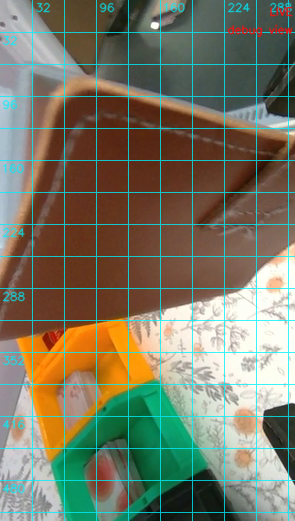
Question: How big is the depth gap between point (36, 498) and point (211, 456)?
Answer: Around 16.4 cm

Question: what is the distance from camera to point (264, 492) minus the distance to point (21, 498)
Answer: Around -23.7 cm

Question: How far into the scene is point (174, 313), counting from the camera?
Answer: Around 51.0 cm

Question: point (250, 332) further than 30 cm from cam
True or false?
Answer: True

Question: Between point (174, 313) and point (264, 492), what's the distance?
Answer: Around 24.2 cm

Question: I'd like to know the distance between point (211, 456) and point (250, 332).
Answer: Around 15.6 cm

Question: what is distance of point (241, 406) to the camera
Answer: Around 40.6 cm

